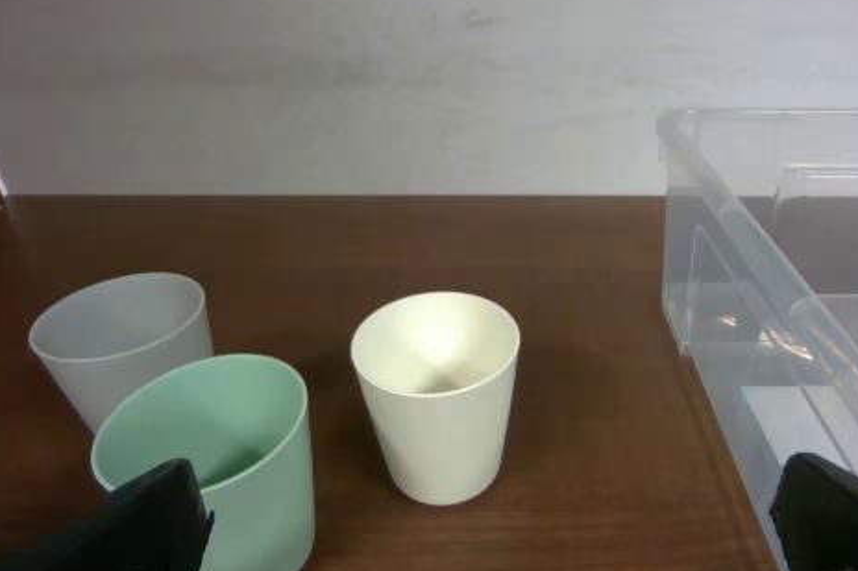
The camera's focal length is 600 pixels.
Q: If the mint green cup at pixel column 219, row 414 and the white cup at pixel column 435, row 342 got mixed up and traded places, where would the white cup at pixel column 435, row 342 sit relative to the mint green cup at pixel column 219, row 414 afterward, right or left?
(a) left
(b) right
A: (a)
Q: After rotating the frame by 180°, which direction from the mint green cup at pixel column 219, row 414, right or left, would you look to find the white cup at pixel column 435, row 342?
(a) right
(b) left
A: (b)
